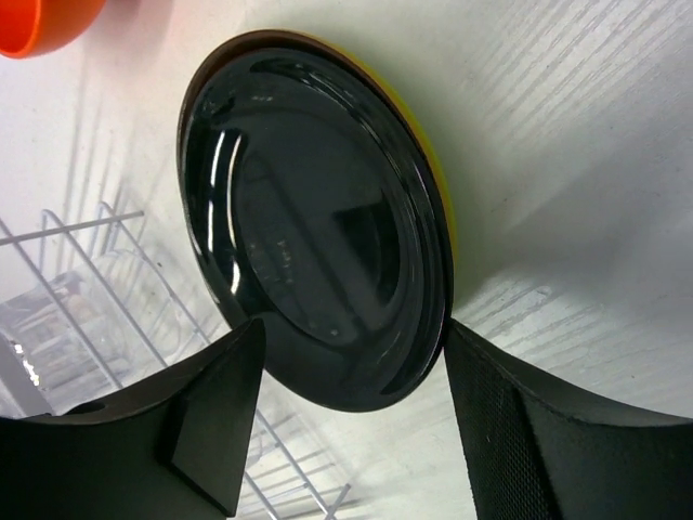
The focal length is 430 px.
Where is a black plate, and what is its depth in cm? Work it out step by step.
Position in the image: (311, 199)
Edge pixels: (250, 33), (381, 408)
Size in the image = √((381 − 250)² + (408 − 33)²) = 397 px
True size ≈ 15.3 cm
Depth = focal length × true size ÷ size in the image = 430 × 15.3 ÷ 397 = 16.6 cm
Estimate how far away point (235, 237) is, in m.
0.216
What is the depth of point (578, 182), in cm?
13.2
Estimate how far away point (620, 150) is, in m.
0.123
